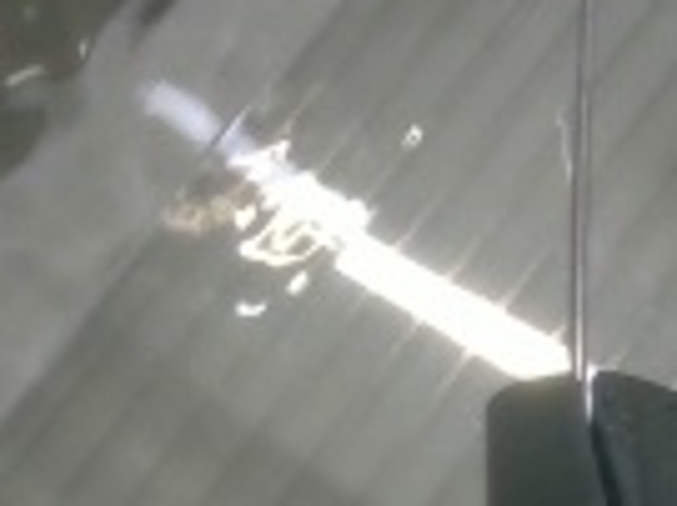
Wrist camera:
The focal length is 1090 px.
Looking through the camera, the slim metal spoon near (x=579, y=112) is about 7 inches away.
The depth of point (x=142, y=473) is 7 inches.
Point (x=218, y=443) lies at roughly 7 inches from the camera.
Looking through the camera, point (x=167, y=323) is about 8 inches away.
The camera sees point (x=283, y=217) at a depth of 8 inches.
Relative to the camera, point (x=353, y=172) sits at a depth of 8 inches.
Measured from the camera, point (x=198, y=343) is 7 inches away.
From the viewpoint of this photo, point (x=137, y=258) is 8 inches away.
